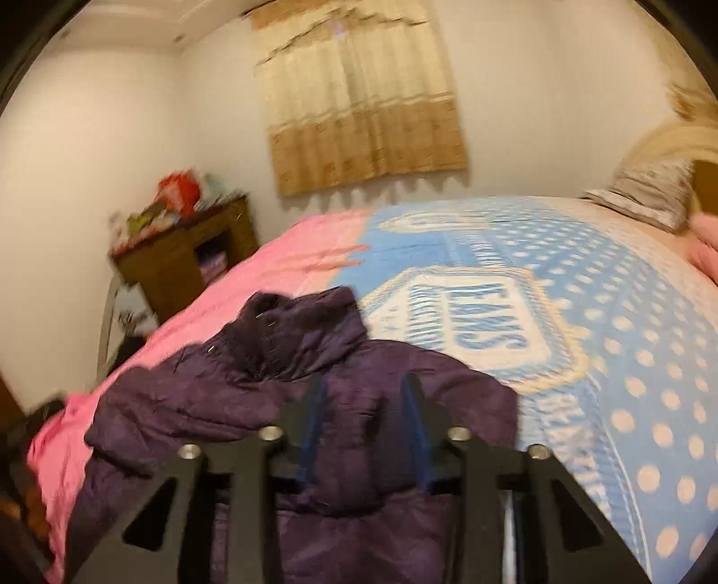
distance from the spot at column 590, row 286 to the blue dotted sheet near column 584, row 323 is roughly 0.120 metres
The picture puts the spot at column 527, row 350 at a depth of 0.282 metres.
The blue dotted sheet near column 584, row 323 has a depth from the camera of 0.285 metres.
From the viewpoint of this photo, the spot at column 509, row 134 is 1.514 metres away.
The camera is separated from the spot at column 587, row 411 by 0.184 metres.
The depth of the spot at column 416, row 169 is 1.764 metres.
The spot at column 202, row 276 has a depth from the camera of 1.633 metres.
